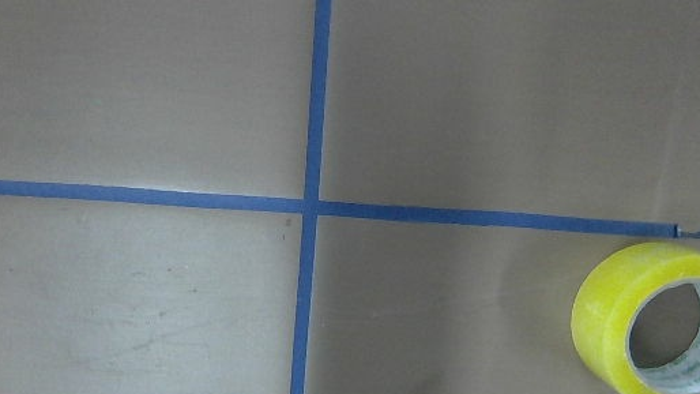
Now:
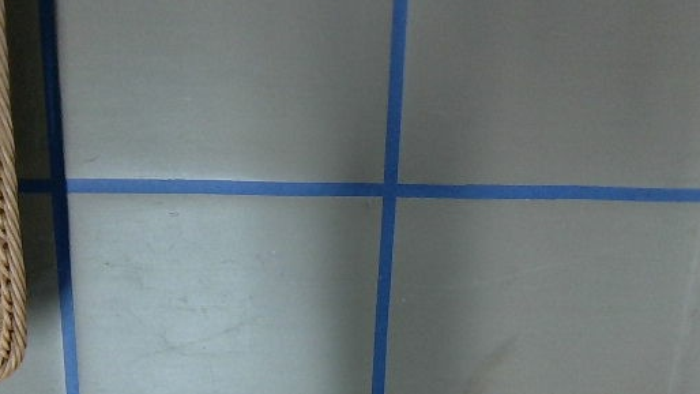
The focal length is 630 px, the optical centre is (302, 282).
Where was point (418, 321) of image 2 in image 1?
[339, 347]
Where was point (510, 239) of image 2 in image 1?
[437, 265]
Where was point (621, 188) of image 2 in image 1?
[558, 217]
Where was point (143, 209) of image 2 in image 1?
[50, 214]
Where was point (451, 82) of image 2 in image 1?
[376, 96]
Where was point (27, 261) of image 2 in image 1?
out of view
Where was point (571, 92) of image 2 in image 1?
[504, 112]
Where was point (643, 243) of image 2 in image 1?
[581, 277]
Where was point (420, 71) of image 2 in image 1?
[343, 83]
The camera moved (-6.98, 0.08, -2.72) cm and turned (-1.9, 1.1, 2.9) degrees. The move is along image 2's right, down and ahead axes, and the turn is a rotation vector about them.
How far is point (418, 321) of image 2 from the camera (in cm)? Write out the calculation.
Match in image 1: (339, 347)
Lens distortion: small
Corrected for the turn = (339, 347) rotated by (1.9, -1.1, -2.9) degrees = (329, 324)
Disparity in x = 329 - 418 = -89 px
Pixels from centre = 329 - 302 = 27 px
Depth = (focal length * move right - pixels from centre * move ahead) / disparity = (630 * (-6.98) - 27 * (-2.72)) / (-89) = (-4397.4 - (-73.44)) / (-89) = -4323.96 / (-89) = 48.6 cm
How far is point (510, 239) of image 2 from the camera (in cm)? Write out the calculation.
Match in image 1: (437, 265)
Lens distortion: small
Corrected for the turn = (437, 265) rotated by (1.9, -1.1, -2.9) degrees = (423, 238)
Disparity in x = 423 - 510 = -87 px
Pixels from centre = 423 - 302 = 121 px
Depth = (focal length * move right - pixels from centre * move ahead) / disparity = (630 * (-6.98) - 121 * (-2.72)) / (-87) = (-4397.4 - (-329.12)) / (-87) = -4068.28 / (-87) = 46.8 cm
